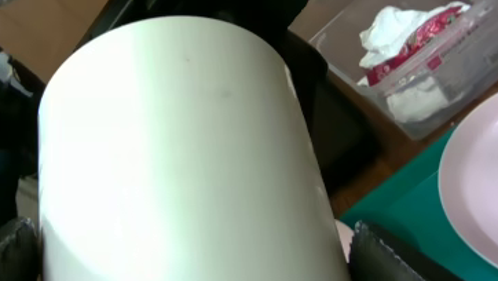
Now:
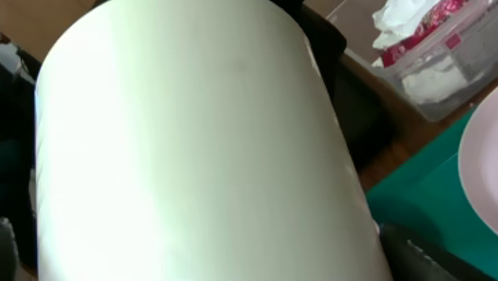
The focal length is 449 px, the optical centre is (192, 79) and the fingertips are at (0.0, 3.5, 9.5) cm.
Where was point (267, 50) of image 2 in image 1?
[246, 79]
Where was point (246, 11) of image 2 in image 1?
[232, 45]
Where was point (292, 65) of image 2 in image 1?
[271, 94]
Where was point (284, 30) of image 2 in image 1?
[265, 62]
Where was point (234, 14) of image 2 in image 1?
[221, 47]
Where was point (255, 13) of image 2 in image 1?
[239, 46]
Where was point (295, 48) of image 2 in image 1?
[275, 79]
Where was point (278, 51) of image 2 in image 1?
[259, 81]
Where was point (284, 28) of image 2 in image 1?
[265, 59]
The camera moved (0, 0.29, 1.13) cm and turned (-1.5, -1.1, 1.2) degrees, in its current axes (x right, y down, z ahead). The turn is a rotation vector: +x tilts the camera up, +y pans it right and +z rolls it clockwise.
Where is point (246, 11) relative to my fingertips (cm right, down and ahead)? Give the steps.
Same point in image 1: (232, 45)
Lens distortion: small
Corrected for the turn = (232, 45) rotated by (1.5, 1.1, -1.2) degrees = (240, 32)
Shift in y = 32 - 11 = 21 px
Pixels from centre = 32 - 79 = -47 px
Depth = (focal length * move down - pixels from centre * move ahead) / shift = (449 * 0.29 - (-47) * 1.13) / 21 = (130.21 - (-53.11)) / 21 = 183.32 / 21 = 8.7 cm
Right of the camera = (x - centre x) * depth / focal length = (246 - 192) * 8.7 / 449 = 1.0 cm
Down from the camera = (y - centre y) * depth / focal length = (11 - 79) * 8.7 / 449 = -1.3 cm
From the fingertips = (right, down, depth) - fingertips = (1.0, -1.3, 8.7) - (0.0, 3.5, 9.5) = (1.0, -4.8, -0.8) cm
If I closed now, would that point be between the fingertips? no
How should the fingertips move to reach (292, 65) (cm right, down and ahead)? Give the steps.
Same point in image 1: (271, 94)
Lens distortion: small
Corrected for the turn = (271, 94) rotated by (1.5, 1.1, -1.2) degrees = (280, 81)
Shift in y = 81 - 65 = 16 px
Pixels from centre = 81 - 79 = 2 px
Depth = (focal length * move down - pixels from centre * move ahead) / shift = (449 * 0.29 - 2 * 1.13) / 16 = (130.21 - 2.26) / 16 = 127.95 / 16 = 8.0 cm
Right of the camera = (x - centre x) * depth / focal length = (292 - 192) * 8.0 / 449 = 1.8 cm
Down from the camera = (y - centre y) * depth / focal length = (65 - 79) * 8.0 / 449 = -0.2 cm
From the fingertips = (right, down, depth) - fingertips = (1.8, -0.2, 8.0) - (0.0, 3.5, 9.5) = (1.8, -3.7, -1.5) cm
If I closed now, would that point be between the fingertips? no
